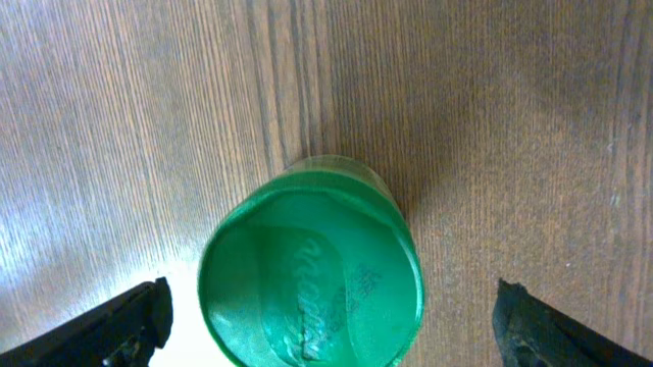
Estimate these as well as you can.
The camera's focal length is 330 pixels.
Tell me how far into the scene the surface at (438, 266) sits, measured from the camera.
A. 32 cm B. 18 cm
B
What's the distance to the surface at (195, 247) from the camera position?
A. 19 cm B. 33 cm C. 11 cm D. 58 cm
A
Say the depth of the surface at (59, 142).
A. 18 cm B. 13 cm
A
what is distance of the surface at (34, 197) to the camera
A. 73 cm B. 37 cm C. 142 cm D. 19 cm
D
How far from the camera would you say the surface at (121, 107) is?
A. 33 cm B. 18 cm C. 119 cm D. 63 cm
B
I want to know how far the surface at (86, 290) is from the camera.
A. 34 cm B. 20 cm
B
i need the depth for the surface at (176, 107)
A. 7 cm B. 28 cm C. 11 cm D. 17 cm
D
